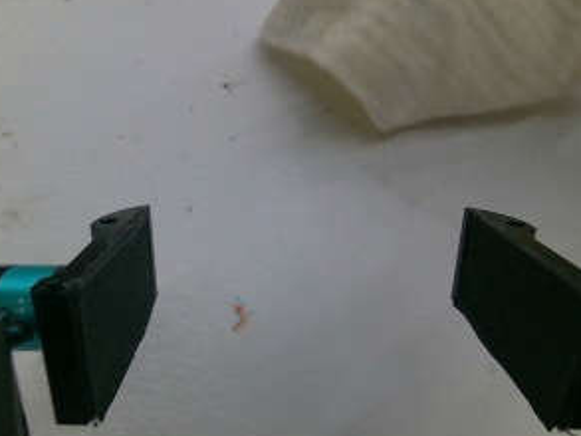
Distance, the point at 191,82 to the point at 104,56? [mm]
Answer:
Approximately 60 millimetres.
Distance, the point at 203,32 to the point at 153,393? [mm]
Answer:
Approximately 223 millimetres.
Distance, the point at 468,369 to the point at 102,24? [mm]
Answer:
Approximately 285 millimetres.
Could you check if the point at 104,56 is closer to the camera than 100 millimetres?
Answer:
No.
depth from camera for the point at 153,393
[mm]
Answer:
Approximately 137 millimetres.
